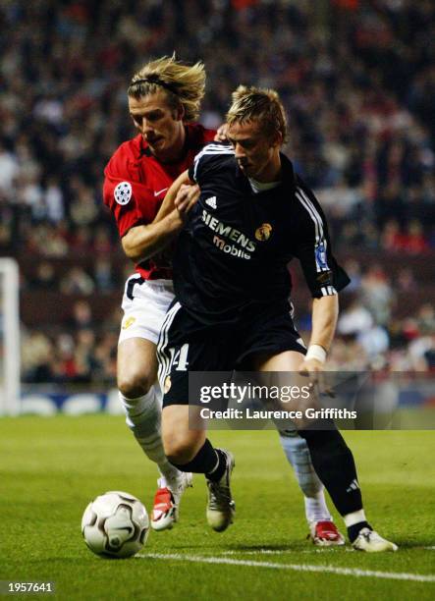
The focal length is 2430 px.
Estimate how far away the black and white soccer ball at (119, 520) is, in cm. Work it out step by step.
Edge pixels: (80, 524), (149, 524)
Physical size ≈ 29.4 cm
Size in pixels = 149 - 80 = 69 px
Distance from the camera = focal length · physical size / size in pixels = 2430 · 29.4 / 69 = 1035.4 cm
